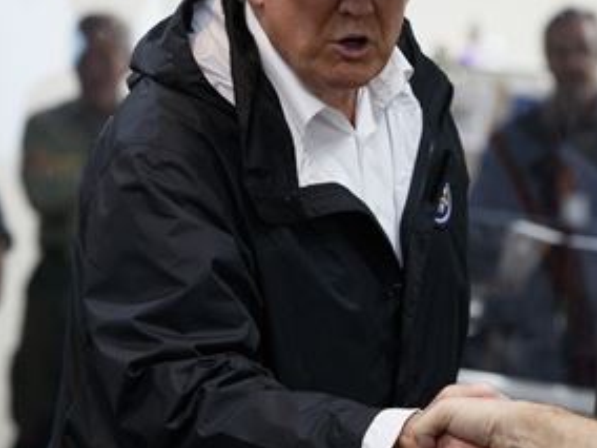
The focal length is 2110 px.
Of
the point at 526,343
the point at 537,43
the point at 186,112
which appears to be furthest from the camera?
the point at 537,43

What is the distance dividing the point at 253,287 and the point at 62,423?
1.27 ft

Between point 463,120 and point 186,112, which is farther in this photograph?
point 463,120

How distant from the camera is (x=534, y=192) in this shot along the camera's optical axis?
26.8ft

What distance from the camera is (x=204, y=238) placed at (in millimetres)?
2887

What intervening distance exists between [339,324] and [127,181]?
14.3 inches

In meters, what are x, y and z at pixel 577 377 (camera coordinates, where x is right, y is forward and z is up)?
(0.98, 7.44, -0.54)

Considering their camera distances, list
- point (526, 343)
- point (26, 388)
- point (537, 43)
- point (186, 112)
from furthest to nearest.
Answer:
point (537, 43), point (526, 343), point (26, 388), point (186, 112)

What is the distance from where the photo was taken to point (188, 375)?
2.82 metres

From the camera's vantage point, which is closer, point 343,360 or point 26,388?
point 343,360

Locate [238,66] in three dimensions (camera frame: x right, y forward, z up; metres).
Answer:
(-0.09, 3.01, 0.22)

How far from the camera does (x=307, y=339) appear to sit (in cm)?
299

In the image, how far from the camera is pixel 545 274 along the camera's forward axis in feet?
26.5

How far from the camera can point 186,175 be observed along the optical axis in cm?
293

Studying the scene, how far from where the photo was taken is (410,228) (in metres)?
3.10

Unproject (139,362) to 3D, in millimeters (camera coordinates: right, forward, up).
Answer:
(-214, 2856, -187)

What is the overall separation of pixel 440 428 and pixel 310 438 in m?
0.17

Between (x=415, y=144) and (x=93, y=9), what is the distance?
3450mm

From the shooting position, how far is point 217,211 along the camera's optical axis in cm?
293

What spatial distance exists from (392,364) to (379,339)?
2.2 inches

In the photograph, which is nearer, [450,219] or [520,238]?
[450,219]

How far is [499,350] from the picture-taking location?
7824 millimetres

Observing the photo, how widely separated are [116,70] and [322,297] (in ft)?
10.6
